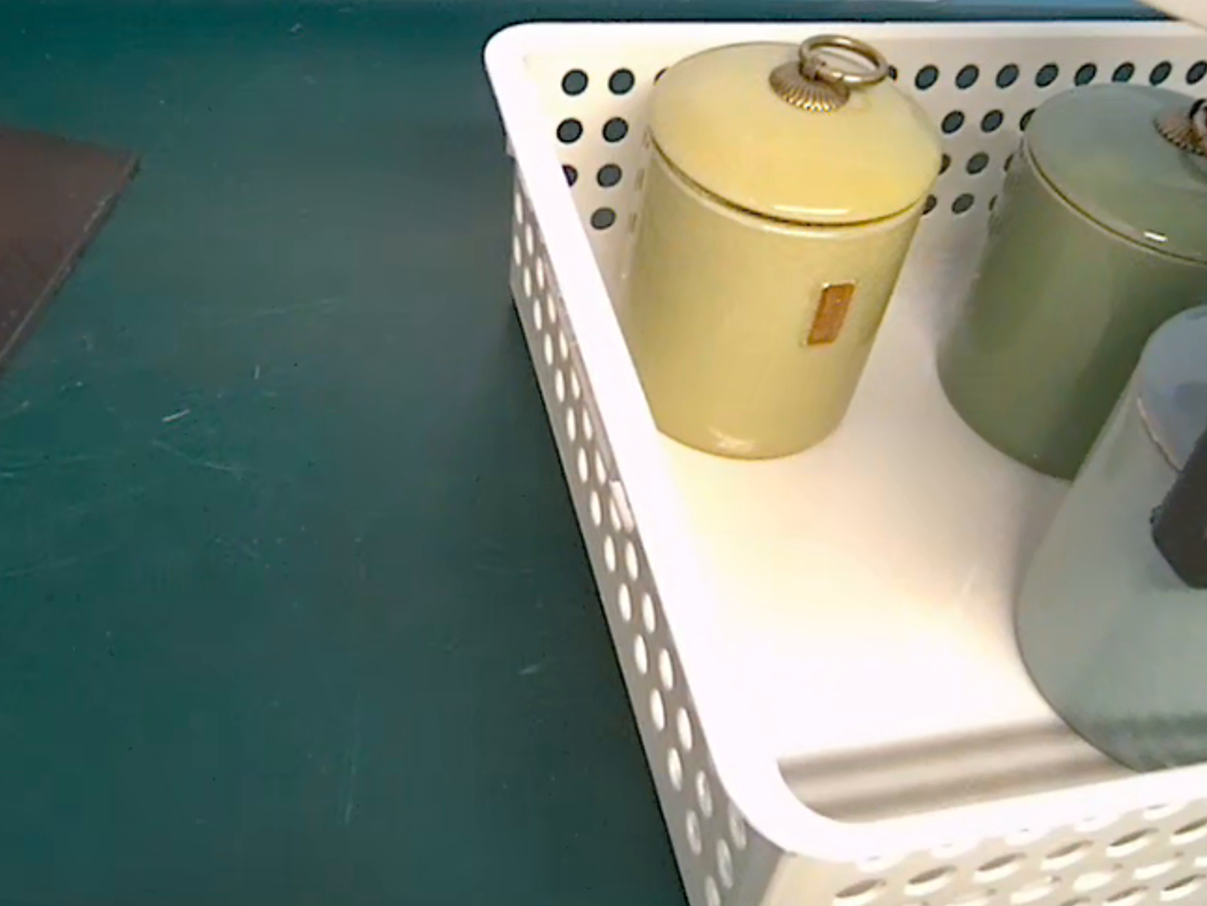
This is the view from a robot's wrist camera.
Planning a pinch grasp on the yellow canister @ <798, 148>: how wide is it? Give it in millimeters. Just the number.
70
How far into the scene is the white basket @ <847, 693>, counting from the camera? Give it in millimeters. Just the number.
315
